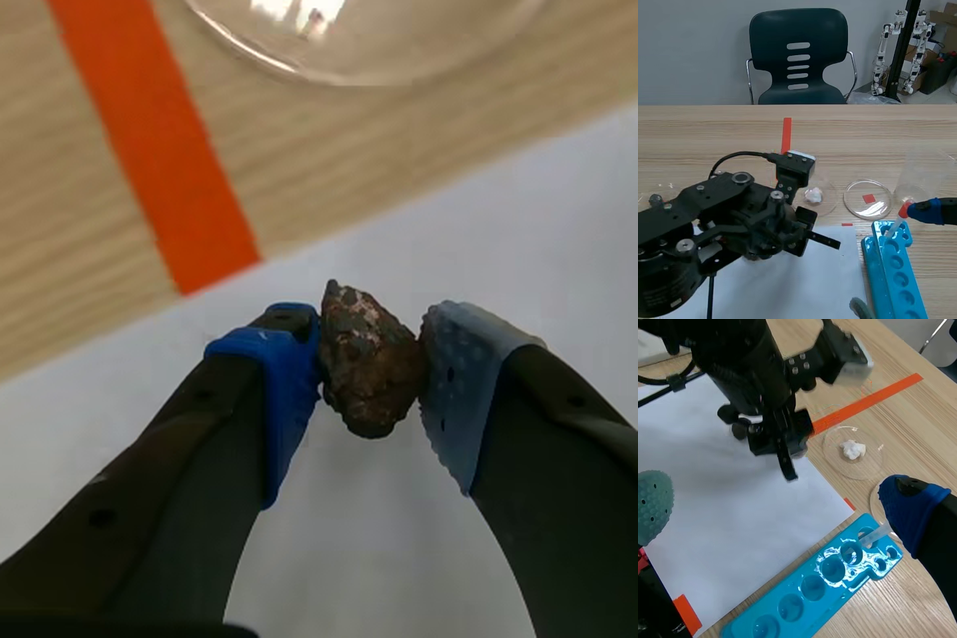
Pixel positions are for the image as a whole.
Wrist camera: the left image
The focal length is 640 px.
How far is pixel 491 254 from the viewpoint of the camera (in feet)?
0.451

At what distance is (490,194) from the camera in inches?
5.35

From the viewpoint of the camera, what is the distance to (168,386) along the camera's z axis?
14.0 cm

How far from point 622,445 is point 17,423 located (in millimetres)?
122

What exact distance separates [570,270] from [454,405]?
4.0cm

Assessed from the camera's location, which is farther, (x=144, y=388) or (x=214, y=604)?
(x=144, y=388)

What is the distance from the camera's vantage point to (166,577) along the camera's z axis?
0.259 ft

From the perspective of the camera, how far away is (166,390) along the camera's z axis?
0.140 metres

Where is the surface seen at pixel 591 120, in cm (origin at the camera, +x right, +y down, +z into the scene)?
(5.8, -4.2, 13.4)

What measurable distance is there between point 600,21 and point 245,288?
0.092 m

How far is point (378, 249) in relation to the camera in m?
0.137

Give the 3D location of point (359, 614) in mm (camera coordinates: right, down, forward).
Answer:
(9, 69, 147)

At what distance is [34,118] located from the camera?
0.436 ft

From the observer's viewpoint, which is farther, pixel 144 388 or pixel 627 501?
pixel 144 388

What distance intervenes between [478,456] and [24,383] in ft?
0.322

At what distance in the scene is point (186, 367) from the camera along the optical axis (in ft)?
0.458

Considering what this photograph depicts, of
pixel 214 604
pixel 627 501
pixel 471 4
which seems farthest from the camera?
pixel 471 4
